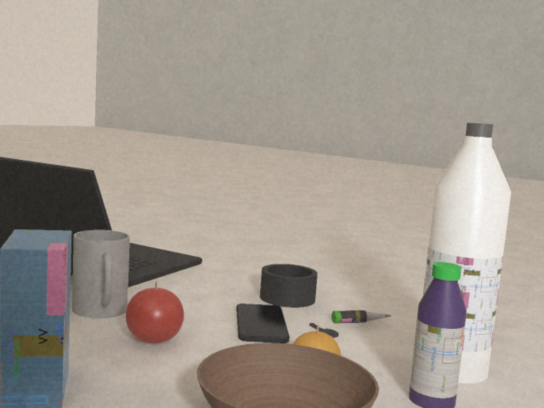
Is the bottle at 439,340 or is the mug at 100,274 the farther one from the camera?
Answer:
The mug
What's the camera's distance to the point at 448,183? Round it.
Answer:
About 31 inches
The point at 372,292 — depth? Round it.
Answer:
About 46 inches
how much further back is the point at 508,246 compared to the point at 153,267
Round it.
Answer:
About 20 inches
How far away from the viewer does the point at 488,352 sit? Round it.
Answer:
About 32 inches
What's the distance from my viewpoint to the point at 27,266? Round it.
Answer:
About 25 inches
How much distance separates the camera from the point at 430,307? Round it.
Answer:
About 28 inches
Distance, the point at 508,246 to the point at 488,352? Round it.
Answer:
About 36 inches
